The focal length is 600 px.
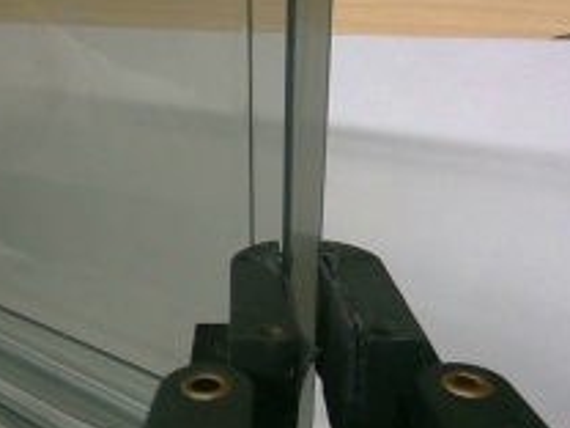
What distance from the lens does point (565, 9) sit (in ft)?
0.943

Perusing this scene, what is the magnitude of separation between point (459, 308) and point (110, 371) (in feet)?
0.332

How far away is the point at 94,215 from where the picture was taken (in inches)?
5.41

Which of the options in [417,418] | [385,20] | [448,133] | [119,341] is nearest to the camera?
[417,418]

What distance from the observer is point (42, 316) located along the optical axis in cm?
16.5

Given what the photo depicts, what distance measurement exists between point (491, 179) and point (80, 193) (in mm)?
134

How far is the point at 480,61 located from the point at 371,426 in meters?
0.200

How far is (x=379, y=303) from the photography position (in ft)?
0.277

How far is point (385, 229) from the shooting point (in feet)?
0.663

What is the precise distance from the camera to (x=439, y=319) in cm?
17.5

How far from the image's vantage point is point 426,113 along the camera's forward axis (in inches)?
9.17

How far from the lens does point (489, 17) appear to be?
0.298 meters

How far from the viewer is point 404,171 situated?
217 millimetres

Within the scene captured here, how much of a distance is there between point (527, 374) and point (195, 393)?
0.120m

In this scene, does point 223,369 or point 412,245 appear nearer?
point 223,369

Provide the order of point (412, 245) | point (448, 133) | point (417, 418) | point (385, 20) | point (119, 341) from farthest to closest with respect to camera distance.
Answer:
1. point (385, 20)
2. point (448, 133)
3. point (412, 245)
4. point (119, 341)
5. point (417, 418)

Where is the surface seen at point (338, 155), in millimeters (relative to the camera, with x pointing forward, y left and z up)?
(231, -20, 22)

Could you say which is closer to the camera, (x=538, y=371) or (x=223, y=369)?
(x=223, y=369)

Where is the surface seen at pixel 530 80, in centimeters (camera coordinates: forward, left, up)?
(22.9, -9.0, 4.9)

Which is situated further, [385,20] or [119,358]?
[385,20]

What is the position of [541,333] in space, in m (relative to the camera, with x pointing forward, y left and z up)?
(0.165, -0.070, -0.033)

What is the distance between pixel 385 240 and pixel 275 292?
0.116 m

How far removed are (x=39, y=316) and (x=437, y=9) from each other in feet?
0.807
